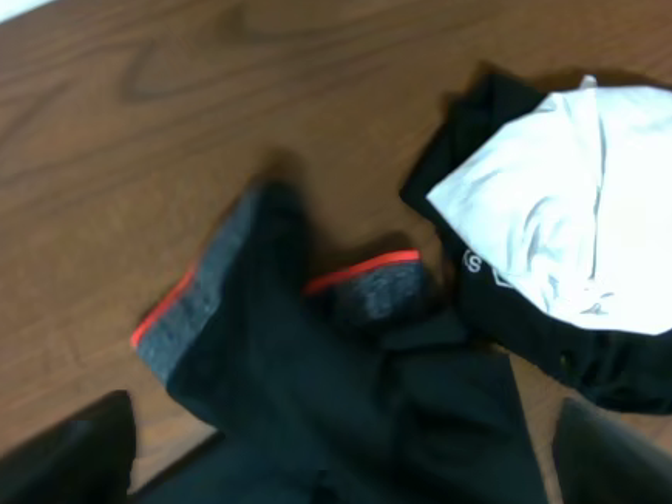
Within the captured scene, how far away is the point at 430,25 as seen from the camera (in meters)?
0.40

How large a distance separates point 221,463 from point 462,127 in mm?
305

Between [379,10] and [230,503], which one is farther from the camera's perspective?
[379,10]

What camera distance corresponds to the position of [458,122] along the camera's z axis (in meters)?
0.38

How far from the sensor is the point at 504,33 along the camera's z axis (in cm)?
40.3

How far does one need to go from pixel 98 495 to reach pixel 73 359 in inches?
13.03

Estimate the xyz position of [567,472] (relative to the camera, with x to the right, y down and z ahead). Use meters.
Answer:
(0.039, 0.037, 0.084)

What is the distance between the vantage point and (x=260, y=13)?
39.8cm

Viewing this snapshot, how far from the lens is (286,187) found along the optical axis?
0.37 m

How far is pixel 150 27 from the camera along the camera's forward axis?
39.4 cm

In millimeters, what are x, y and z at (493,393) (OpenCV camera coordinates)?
(105, 94, 331)

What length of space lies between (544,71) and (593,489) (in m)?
0.40

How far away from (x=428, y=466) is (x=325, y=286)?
0.14 m

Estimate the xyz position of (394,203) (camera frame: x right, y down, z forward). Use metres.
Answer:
(0.046, -0.038, 0.387)

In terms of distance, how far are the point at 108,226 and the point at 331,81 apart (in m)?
0.20

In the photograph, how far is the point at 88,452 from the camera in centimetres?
7.6

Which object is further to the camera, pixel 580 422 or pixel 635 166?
pixel 635 166

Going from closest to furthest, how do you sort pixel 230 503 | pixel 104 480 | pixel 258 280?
1. pixel 104 480
2. pixel 258 280
3. pixel 230 503

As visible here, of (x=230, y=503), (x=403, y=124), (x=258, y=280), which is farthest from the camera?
(x=403, y=124)

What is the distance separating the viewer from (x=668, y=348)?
1.082ft

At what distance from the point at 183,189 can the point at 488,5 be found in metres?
0.29

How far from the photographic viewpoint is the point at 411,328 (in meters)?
0.33
